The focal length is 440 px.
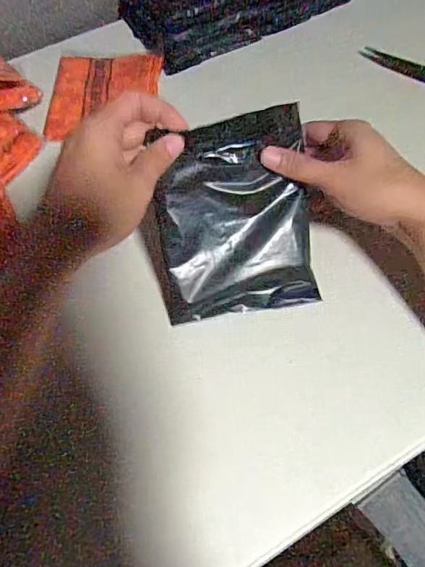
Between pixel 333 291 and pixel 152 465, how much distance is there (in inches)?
8.27

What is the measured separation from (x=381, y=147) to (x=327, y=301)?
0.134 m

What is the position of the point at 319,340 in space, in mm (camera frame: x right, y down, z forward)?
(92, 49, 377)

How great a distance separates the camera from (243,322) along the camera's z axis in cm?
38.0

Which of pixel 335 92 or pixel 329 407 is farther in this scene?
pixel 335 92

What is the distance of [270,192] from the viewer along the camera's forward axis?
1.195 ft

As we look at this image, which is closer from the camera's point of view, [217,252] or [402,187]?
[402,187]

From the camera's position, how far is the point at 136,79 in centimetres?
50.0

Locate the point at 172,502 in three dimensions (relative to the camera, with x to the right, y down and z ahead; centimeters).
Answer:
(-3.0, 16.4, 32.8)

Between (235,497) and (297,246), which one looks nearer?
(235,497)

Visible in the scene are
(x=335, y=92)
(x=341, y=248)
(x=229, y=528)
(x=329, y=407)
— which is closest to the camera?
(x=229, y=528)

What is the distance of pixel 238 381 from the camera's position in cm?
36.8

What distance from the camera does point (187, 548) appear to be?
1.019 ft

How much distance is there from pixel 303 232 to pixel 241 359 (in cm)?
12.2

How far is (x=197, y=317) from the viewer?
0.376 m

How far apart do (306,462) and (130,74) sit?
0.448 m

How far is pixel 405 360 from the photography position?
36.1 cm

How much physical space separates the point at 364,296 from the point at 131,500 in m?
0.253

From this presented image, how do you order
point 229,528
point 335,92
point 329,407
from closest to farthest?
point 229,528 → point 329,407 → point 335,92

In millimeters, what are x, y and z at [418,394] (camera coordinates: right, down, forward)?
(164, 89, 349)

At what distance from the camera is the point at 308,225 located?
1.265ft

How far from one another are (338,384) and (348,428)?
35 mm

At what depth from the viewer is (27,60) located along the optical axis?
522mm
